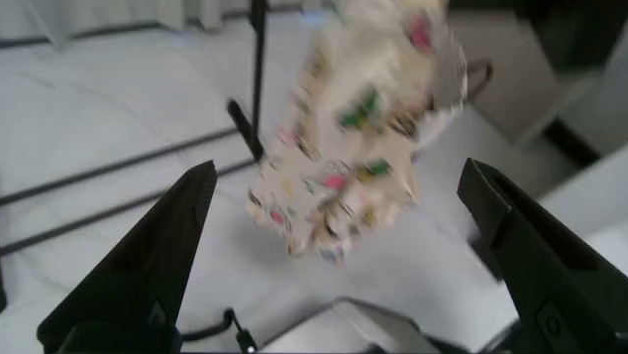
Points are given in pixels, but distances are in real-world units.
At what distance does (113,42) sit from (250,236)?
95.7 centimetres

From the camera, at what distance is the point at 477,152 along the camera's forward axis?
1.288m

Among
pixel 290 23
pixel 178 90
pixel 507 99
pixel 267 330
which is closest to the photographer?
pixel 267 330

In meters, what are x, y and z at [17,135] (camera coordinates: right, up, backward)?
(-0.879, 0.124, -0.940)

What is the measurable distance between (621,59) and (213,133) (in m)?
1.466

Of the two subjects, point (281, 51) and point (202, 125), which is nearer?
point (202, 125)

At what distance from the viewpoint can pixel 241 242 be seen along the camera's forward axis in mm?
900

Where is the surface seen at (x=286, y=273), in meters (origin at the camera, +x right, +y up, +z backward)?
(-0.074, -0.264, -0.878)

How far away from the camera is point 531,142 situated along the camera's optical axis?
1.423 metres

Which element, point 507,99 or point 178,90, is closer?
point 178,90

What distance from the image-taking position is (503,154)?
132.8cm

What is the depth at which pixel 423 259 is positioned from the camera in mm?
972

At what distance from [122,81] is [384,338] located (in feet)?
3.812

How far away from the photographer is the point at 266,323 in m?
0.802

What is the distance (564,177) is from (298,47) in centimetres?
127.3

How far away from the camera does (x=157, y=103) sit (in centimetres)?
111.1

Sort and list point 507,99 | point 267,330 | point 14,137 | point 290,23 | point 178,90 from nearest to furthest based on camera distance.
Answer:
point 267,330 → point 14,137 → point 178,90 → point 507,99 → point 290,23

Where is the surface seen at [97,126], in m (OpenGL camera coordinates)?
(-0.687, 0.161, -1.011)

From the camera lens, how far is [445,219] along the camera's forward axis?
3.484ft

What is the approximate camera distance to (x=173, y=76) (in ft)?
3.918

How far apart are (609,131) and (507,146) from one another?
0.373m

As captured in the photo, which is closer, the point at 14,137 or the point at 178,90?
the point at 14,137

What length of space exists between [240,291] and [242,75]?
2.724ft
